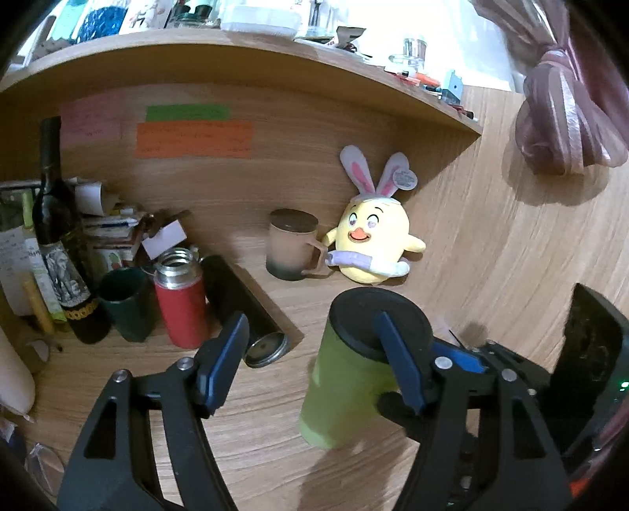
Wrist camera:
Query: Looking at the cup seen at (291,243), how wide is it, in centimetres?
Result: Roughly 10.5 cm.
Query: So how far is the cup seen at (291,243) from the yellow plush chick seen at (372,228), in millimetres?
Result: About 152 mm, straight-line.
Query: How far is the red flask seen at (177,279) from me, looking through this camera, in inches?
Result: That's 9.0 in.
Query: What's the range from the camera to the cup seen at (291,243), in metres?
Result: The camera is 0.420 m from the cup seen at (291,243).
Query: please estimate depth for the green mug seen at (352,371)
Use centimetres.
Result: 11.9 cm, roughly.
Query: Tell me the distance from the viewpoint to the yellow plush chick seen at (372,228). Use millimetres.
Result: 438 mm or so.
